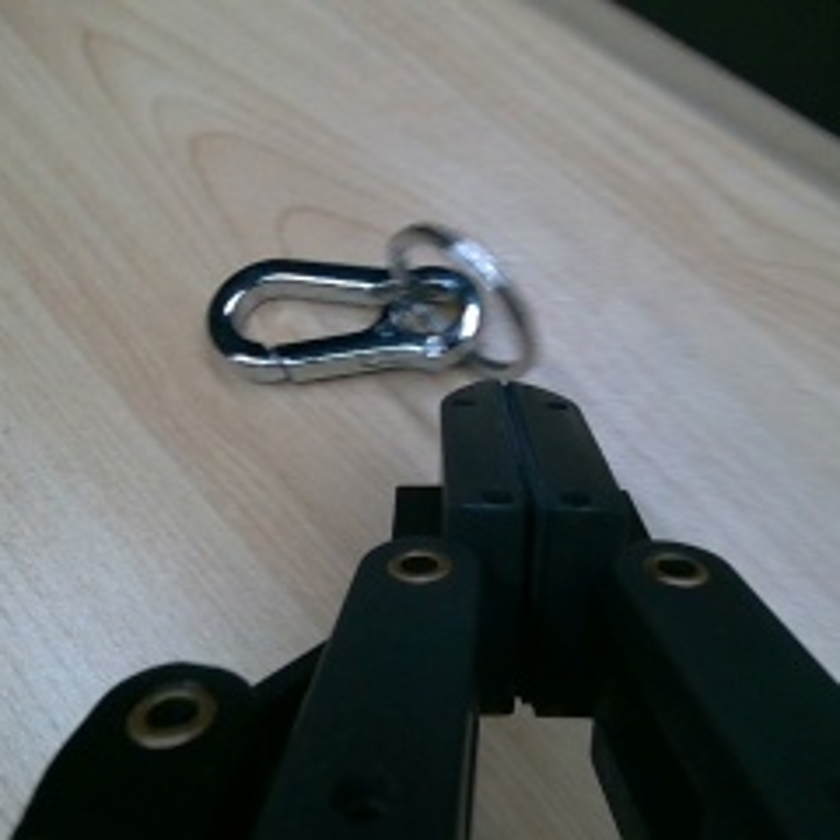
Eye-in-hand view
The length of the carabiner seen at <421, 334> is about 0.047 m.
The distance from the camera to the carabiner seen at <421, 334> is 0.131 m.
